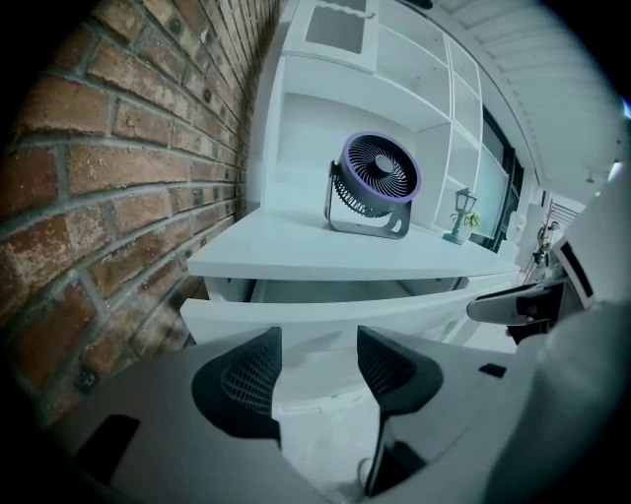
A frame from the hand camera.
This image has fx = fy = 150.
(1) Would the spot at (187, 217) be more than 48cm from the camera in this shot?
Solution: No.
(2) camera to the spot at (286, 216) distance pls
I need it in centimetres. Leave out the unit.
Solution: 33.4
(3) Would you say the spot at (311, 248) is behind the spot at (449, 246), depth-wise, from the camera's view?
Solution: No.
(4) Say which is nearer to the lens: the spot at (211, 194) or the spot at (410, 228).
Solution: spot at (211, 194)
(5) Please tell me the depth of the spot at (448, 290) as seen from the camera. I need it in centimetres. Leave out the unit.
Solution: 22.8
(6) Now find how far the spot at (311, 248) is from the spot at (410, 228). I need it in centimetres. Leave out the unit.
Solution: 43.5
